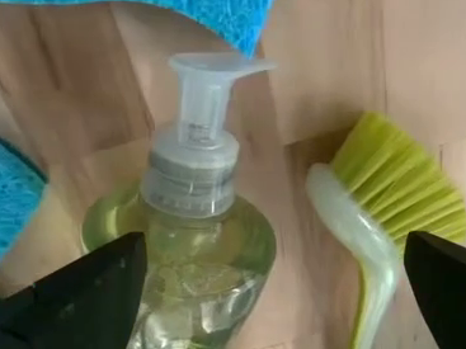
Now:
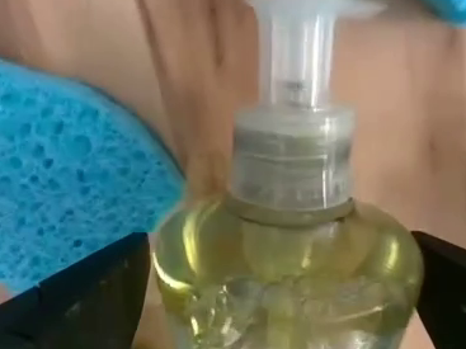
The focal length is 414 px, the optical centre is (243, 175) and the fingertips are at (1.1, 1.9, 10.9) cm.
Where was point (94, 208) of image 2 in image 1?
out of view
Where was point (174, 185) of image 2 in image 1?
[32, 194]
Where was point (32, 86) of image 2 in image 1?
out of view
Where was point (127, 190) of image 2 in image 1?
out of view
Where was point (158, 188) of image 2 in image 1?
[18, 197]
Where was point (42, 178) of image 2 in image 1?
out of view
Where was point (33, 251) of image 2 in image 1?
out of view
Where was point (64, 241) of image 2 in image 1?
out of view
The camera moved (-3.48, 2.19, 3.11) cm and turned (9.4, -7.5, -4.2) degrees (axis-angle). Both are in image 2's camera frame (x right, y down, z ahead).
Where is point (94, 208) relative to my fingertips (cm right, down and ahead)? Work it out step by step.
In image 1: out of view, so can't triangulate
Depth by eye ≈ 11.3 cm
Right of the camera = (x - centre x) × depth / focal length = (94 - 243) × 11.3 / 414 = -4.1 cm
Down from the camera = (y - centre y) × depth / focal length = (208 - 175) × 11.3 / 414 = 0.9 cm
From the fingertips = (right, down, depth) - fingertips = (-4.1, 0.9, 11.3) - (1.1, 1.9, 10.9) = (-5.2, -1.0, 0.4) cm
Would closing now pinch that exact spot? no
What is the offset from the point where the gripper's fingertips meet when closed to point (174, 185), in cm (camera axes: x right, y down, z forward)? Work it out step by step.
In image 1: (32, 194)
Lens distortion: small
Without the rotation = (32, 194) rotated by (-9.4, 7.5, 4.2) degrees = (90, 247)
Parallax in x = 90 - 174 = -84 px
Pixels from centre = 90 - 243 = -153 px
Depth = (focal length × move right - pixels from centre × move ahead) / parallax = (414 × (-3.48) - (-153) × 3.11) / (-84) = (-1440.72 - (-475.83)) / (-84) = -964.89 / (-84) = 11.5 cm
Right of the camera = (x - centre x) × depth / focal length = (174 - 243) × 11.5 / 414 = -1.9 cm
Down from the camera = (y - centre y) × depth / focal length = (185 - 175) × 11.5 / 414 = 0.3 cm
From the fingertips = (right, down, depth) - fingertips = (-1.9, 0.3, 11.5) - (1.1, 1.9, 10.9) = (-3.0, -1.6, 0.6) cm
Would closing now pinch that exact spot? maybe
